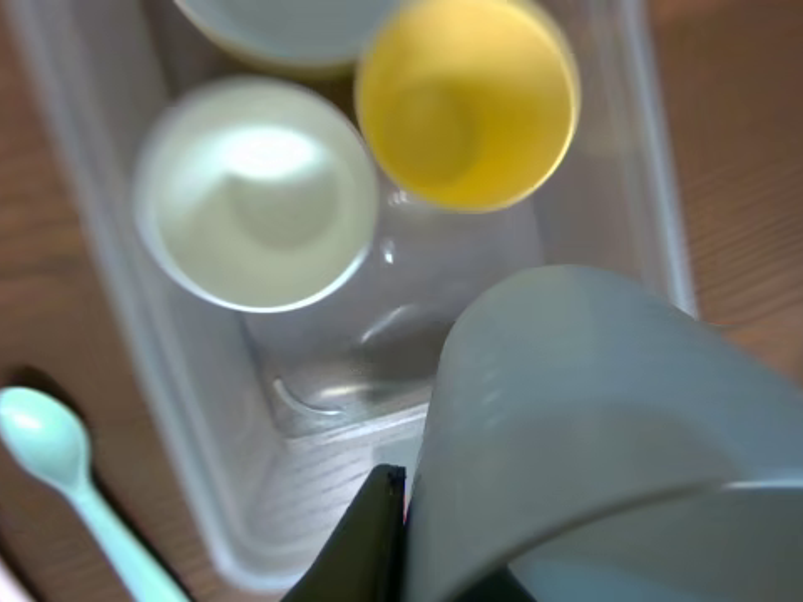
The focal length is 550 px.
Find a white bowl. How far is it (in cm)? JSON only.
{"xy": [256, 174], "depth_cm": 17.8}
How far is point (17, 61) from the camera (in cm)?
23.9
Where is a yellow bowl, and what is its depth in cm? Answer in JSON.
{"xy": [457, 42], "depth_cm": 20.4}
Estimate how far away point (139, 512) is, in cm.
27.6
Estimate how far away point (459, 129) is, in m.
0.253
